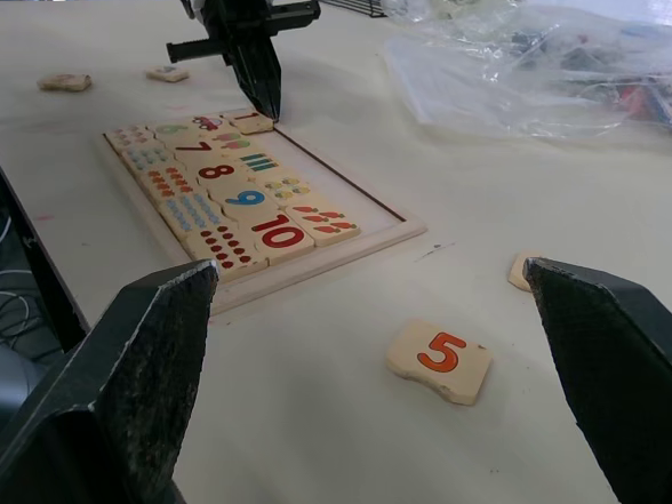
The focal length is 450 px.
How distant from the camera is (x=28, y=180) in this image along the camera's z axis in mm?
257

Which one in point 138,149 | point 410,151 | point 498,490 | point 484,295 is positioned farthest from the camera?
point 410,151

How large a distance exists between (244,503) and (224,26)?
1.082ft

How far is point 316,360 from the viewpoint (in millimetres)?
173

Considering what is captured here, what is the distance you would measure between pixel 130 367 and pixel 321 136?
297 millimetres

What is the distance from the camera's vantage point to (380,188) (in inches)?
11.25

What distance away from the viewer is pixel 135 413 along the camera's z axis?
6.2cm

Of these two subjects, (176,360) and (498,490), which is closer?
(176,360)

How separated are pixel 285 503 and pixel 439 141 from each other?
290 millimetres

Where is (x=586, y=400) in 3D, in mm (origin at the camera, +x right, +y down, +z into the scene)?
(44, 26, 80)

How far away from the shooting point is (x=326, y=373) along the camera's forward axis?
169 millimetres

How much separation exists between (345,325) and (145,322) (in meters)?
0.129

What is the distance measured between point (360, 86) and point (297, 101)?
81 mm

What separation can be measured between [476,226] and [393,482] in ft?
0.529

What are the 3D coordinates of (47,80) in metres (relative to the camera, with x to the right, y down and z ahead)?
(-0.249, -0.148, 0.378)

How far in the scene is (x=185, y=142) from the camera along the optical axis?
30.1 cm

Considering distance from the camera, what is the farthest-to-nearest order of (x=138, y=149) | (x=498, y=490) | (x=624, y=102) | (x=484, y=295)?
1. (x=624, y=102)
2. (x=138, y=149)
3. (x=484, y=295)
4. (x=498, y=490)

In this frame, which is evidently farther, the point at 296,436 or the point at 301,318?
the point at 301,318

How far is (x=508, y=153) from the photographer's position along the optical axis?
0.346 meters

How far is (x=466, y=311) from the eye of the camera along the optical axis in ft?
0.665

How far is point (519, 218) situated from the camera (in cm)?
27.2

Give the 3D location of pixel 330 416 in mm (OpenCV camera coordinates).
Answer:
(-2, 56, 155)

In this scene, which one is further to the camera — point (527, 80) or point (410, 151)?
point (527, 80)
